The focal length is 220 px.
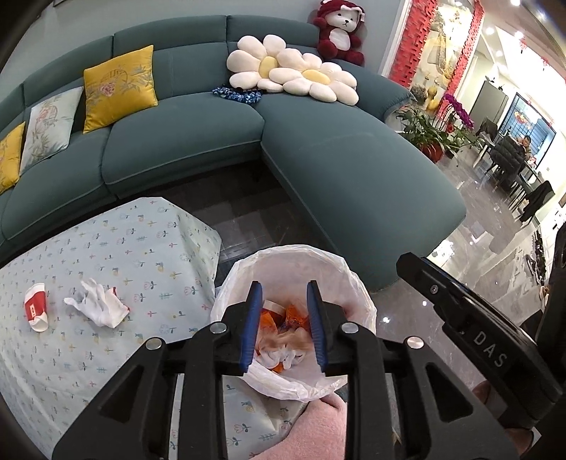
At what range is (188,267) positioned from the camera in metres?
0.350

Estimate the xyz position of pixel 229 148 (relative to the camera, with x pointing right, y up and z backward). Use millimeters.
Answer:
(-221, 328, -819)

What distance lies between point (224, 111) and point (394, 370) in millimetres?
972

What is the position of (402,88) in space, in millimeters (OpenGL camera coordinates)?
(766, 914, -1033)

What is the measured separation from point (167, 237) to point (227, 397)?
30.1cm

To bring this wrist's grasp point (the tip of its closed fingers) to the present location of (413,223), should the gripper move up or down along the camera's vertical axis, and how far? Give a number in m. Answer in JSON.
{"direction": "up", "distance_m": 0.053}

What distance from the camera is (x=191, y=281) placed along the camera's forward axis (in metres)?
0.335

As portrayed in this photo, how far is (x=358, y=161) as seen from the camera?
0.675 m

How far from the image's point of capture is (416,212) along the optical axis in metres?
0.596

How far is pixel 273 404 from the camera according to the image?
10.91 inches

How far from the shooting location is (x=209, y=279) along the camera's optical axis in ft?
1.587

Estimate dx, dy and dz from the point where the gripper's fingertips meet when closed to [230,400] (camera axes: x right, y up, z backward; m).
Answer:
(-0.074, -0.204, -0.098)

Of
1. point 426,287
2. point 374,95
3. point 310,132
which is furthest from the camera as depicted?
point 374,95

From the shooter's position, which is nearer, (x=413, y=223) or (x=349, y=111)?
(x=413, y=223)

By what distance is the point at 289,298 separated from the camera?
48.5cm

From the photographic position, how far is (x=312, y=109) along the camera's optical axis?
896 millimetres

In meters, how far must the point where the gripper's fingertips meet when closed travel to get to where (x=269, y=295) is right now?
0.366

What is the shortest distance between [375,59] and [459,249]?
4.998 ft

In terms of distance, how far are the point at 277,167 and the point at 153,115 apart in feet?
2.016

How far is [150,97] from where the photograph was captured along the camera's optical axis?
2.491ft

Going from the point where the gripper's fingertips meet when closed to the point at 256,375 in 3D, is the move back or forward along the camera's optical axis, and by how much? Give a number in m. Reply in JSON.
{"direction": "forward", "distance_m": 0.101}

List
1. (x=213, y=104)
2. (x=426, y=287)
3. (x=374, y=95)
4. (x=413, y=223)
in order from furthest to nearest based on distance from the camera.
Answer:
(x=374, y=95)
(x=213, y=104)
(x=413, y=223)
(x=426, y=287)

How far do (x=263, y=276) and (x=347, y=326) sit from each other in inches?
12.93

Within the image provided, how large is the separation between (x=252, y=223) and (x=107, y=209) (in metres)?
0.699

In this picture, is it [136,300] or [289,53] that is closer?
[136,300]

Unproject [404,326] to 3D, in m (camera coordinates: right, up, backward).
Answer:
(0.522, -0.417, -0.776)

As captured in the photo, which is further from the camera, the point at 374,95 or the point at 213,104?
the point at 374,95
